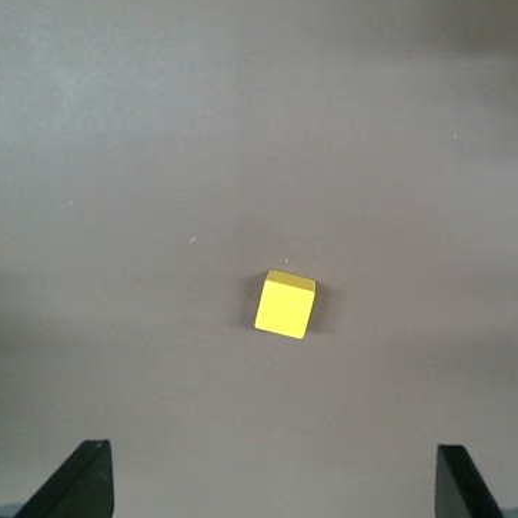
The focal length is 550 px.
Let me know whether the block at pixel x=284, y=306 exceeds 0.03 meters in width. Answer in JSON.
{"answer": true}

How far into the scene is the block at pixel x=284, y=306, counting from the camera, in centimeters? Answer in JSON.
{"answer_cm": 53.6}

